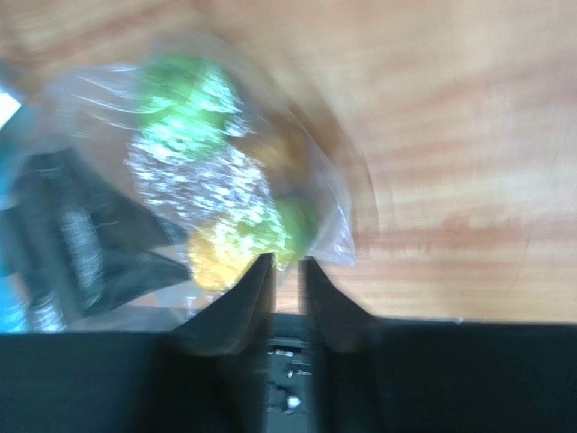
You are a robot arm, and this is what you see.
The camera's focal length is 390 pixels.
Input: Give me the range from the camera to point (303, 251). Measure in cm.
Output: 28.7 cm
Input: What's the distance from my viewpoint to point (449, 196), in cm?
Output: 26.3 cm
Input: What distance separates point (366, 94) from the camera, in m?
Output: 0.263 m
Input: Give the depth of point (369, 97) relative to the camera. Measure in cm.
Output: 26.3 cm
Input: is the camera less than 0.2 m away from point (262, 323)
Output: yep
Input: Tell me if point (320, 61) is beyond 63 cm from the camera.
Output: nope
